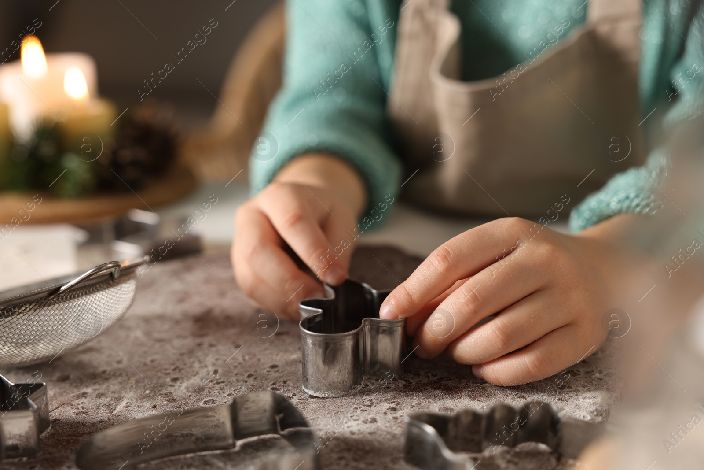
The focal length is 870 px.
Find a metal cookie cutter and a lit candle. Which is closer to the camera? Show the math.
Metal cookie cutter: at (348, 340), depth ≈ 34.0 cm
Lit candle: at (84, 117), depth ≈ 62.5 cm
Compare the depths: 34.0 < 62.5
Closer: metal cookie cutter
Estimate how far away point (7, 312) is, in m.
0.346
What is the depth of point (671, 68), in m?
0.496
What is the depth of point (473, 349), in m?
0.354
